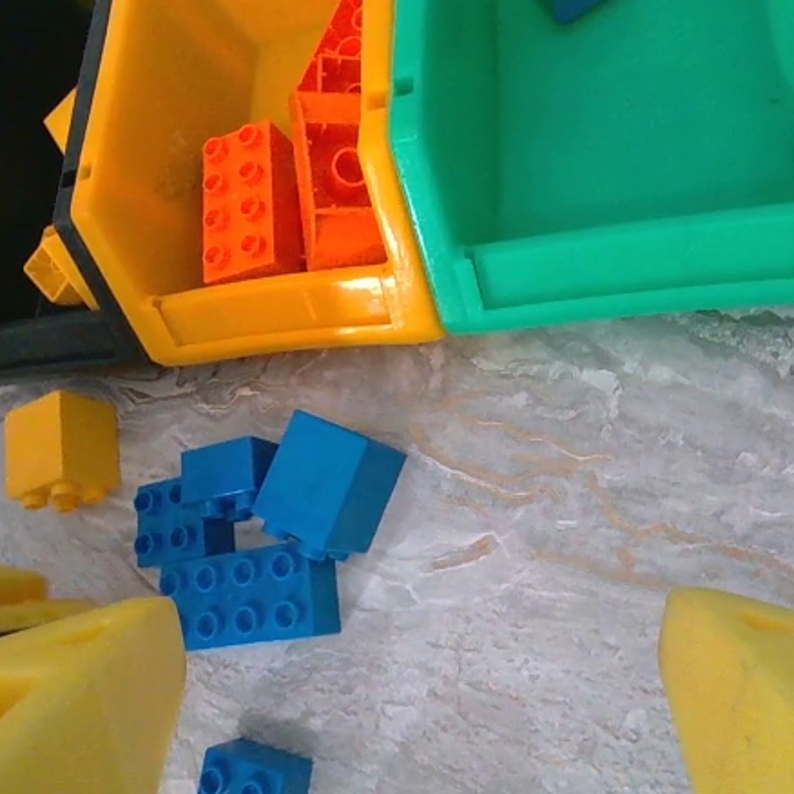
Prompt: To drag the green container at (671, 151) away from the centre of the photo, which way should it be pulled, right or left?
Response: right

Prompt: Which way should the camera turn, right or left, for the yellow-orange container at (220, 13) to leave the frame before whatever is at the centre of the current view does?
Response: right

